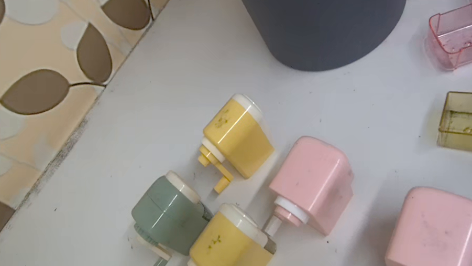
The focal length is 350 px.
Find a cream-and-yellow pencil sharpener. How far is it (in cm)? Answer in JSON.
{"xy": [234, 139], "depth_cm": 38.1}
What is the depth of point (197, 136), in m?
0.50
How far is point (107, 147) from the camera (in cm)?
58.3
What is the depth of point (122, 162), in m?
0.55
